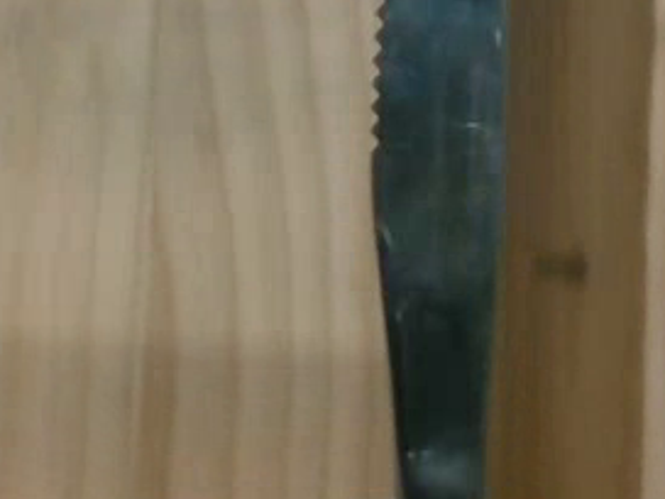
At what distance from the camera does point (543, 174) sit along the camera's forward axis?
39.0 cm

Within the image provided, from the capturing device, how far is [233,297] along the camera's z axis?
395 millimetres

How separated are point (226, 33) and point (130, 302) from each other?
0.078 metres

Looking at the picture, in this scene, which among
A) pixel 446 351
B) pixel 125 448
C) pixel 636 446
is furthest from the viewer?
pixel 125 448

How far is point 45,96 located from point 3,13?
2.5cm

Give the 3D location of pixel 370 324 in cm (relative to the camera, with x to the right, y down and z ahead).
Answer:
(1.0, 2.0, 39.6)

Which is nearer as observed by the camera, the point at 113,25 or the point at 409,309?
the point at 409,309

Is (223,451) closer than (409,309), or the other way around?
(409,309)

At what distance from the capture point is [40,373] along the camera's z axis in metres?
0.388

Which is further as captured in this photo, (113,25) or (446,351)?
(113,25)

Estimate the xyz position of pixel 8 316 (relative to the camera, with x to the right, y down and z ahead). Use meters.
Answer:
(-0.086, 0.018, 0.389)

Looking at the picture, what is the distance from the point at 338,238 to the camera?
0.399m

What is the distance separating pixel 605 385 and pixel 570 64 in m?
0.086

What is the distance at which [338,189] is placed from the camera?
15.77 inches

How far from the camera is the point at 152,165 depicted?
39.7 centimetres

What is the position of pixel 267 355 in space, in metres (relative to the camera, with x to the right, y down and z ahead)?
(-0.017, 0.028, 0.393)

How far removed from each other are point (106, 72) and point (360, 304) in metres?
0.093

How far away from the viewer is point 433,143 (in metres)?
0.179

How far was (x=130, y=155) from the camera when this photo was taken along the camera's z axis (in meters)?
0.397

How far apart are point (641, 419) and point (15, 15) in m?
0.198

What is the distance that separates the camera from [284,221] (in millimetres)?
398

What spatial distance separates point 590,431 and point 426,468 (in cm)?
17.2

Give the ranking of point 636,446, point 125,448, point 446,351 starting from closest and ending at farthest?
point 446,351, point 636,446, point 125,448
